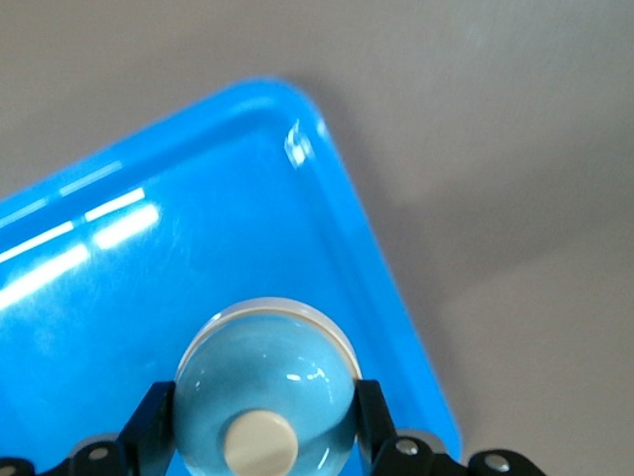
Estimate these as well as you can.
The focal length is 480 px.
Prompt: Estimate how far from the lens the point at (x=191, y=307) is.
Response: 29.7 centimeters

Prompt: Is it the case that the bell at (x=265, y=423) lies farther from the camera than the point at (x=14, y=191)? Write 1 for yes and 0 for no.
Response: 0

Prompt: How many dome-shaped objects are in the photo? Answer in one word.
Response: One

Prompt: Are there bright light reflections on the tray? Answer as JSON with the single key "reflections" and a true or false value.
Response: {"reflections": true}

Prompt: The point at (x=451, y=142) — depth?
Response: 28.0 centimeters

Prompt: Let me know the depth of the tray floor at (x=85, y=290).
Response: 29.8 centimeters

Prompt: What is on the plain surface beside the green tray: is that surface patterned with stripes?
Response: The tray is blue, not green, and the surface beside it is plain with no stripes.

